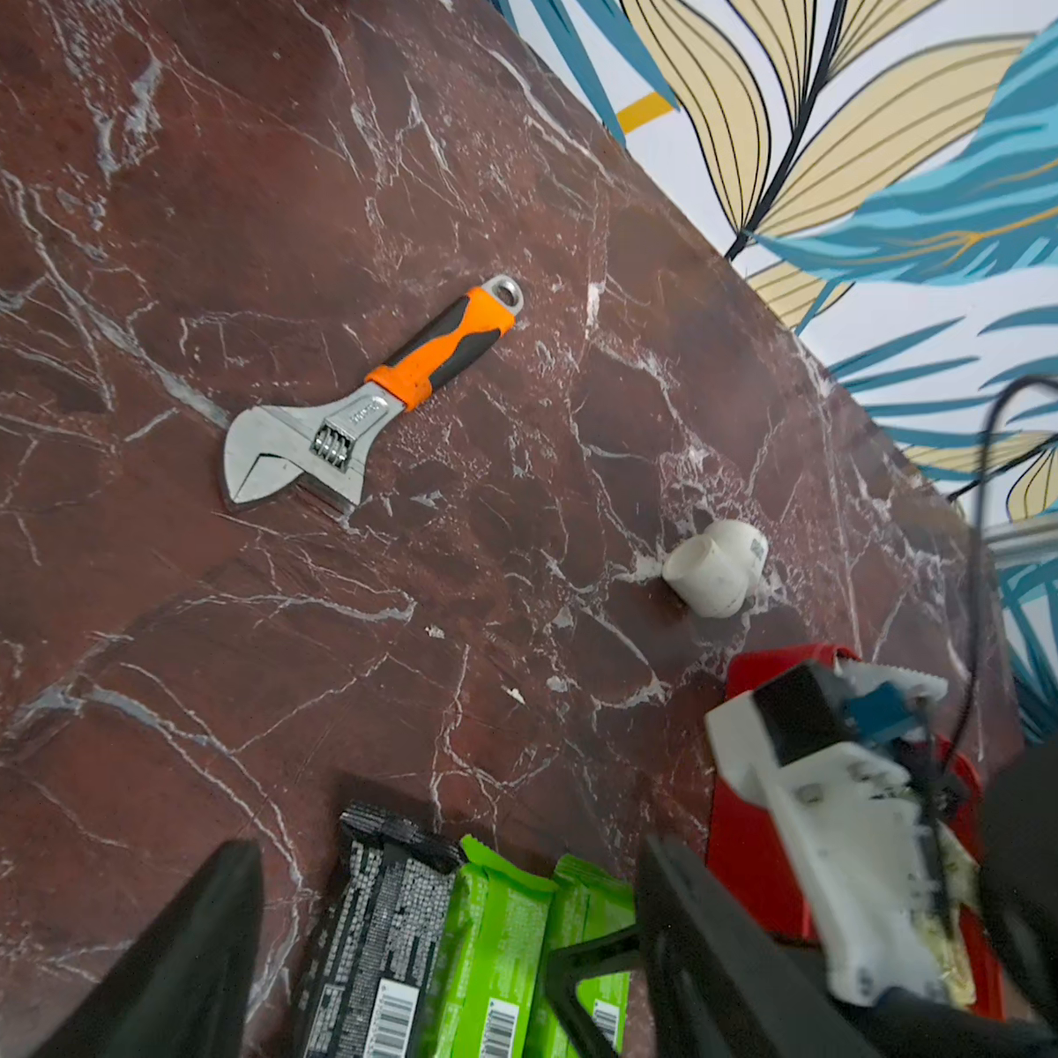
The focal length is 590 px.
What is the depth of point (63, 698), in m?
0.183
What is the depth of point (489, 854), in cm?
23.2
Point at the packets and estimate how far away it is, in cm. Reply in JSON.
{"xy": [428, 945], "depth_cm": 20.9}
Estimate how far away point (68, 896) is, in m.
0.172
